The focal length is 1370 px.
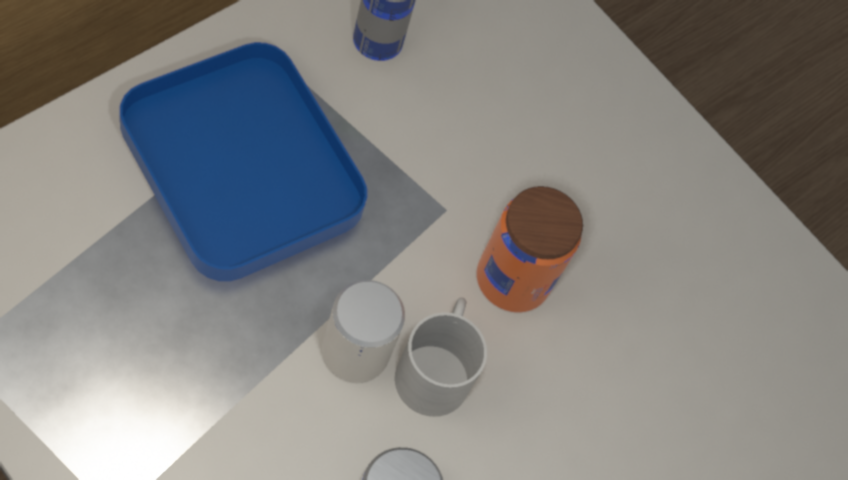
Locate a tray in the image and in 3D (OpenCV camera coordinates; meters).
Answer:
(242, 160), at (-0.206, -0.090, 1.550)

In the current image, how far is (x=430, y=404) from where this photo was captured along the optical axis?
1.425 metres

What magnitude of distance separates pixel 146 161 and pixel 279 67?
21.3 centimetres

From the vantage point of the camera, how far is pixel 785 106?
9.459 feet

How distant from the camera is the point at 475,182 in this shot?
1595mm

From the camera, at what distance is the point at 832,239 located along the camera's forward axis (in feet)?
9.038

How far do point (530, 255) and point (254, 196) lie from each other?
33.2 cm

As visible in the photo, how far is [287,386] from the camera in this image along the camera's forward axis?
1.444m

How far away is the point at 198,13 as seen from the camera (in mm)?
2185

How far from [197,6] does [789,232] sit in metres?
1.022

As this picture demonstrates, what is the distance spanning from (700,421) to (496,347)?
0.788 ft

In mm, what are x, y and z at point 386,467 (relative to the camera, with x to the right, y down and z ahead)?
(-38, 231, 1387)

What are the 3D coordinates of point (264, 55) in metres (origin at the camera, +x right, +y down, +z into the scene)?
(-0.188, -0.218, 1.611)

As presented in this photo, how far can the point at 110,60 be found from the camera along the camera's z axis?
83.43 inches

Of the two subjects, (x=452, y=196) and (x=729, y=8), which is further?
(x=729, y=8)

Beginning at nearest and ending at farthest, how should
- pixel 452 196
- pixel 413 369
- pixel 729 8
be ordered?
pixel 413 369, pixel 452 196, pixel 729 8

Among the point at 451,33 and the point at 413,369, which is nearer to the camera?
the point at 413,369

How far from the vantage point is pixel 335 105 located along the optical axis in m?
1.608

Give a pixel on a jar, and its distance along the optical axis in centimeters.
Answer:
(529, 249), 139.8 centimeters
